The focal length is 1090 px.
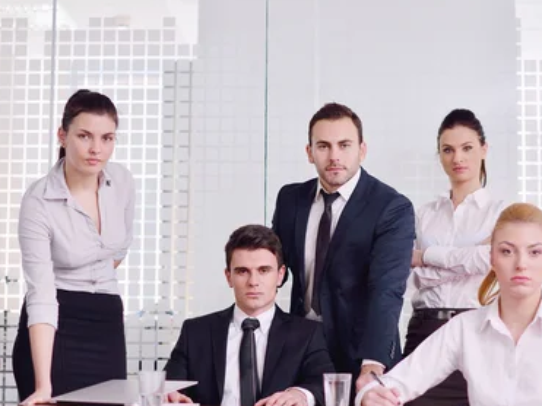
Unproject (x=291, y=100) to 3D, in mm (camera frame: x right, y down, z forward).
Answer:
(94, -475, 5015)

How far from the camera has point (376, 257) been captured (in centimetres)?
307

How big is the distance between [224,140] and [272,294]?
210 cm

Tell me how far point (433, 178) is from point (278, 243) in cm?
196

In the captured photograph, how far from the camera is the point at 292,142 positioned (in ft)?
16.4

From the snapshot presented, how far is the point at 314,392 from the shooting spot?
2671 mm

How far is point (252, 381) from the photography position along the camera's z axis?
286 cm

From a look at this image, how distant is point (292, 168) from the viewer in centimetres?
498

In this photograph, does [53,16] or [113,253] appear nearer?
[113,253]

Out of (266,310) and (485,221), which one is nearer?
(266,310)

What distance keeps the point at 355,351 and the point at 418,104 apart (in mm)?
2161

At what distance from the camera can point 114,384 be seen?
9.23 ft

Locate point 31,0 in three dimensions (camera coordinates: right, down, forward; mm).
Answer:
(-1139, -962, 5198)

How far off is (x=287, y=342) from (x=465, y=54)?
2.50 metres

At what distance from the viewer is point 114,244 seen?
3.25 metres

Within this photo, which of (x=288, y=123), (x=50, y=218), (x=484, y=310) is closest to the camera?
(x=484, y=310)

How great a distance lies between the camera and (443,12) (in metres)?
5.03

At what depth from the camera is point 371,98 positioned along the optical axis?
500cm

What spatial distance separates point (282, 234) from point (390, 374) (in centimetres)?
83

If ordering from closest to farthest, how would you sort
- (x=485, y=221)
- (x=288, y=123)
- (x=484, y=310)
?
(x=484, y=310), (x=485, y=221), (x=288, y=123)

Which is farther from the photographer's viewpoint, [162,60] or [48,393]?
[162,60]

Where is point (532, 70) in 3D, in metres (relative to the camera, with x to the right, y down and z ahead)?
(1.19, -0.60, 4.94)

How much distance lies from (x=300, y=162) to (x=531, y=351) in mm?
2577
